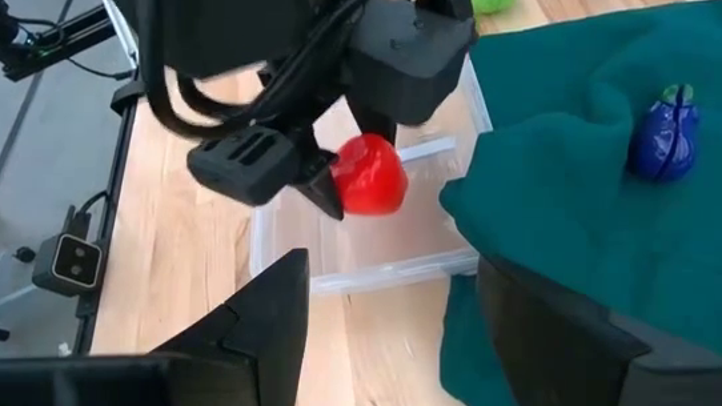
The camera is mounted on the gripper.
Question: The teal-green cloth seen at [664, 248] is to the right of the end effector, true? Write 1 for yes and 0 for no.
Answer: 1

Question: how far r the fingers from the red tomato
Answer in centimetres. Leave out the unit.
Answer: 18.0

Question: How much further along its pointing direction must the tool tip go to reach the level of the teal-green cloth seen at [664, 248], in centimetres? Leave out the unit.
Answer: 14.1

